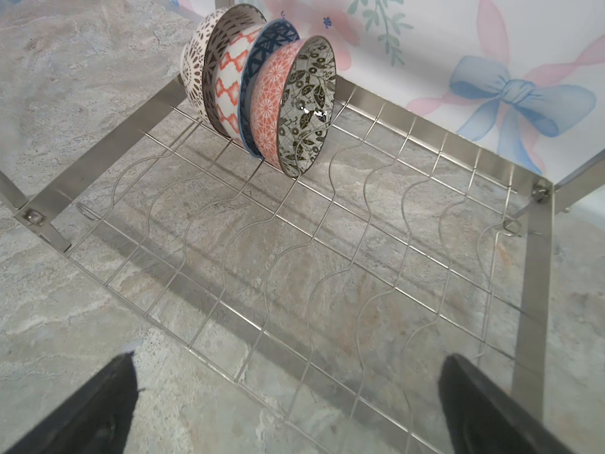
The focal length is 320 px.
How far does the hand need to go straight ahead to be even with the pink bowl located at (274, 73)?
20.0 cm.
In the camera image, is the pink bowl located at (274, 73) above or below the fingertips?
Above.
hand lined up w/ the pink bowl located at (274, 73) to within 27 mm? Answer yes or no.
No.
